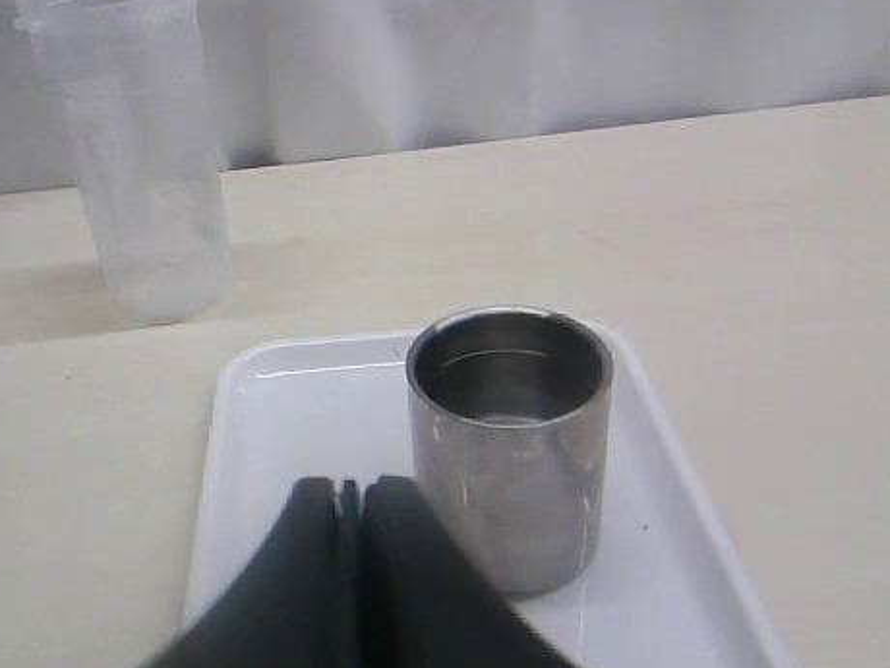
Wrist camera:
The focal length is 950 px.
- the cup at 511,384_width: 6.4 centimeters
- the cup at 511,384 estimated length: 10.4 centimeters
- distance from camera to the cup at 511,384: 36.5 centimeters
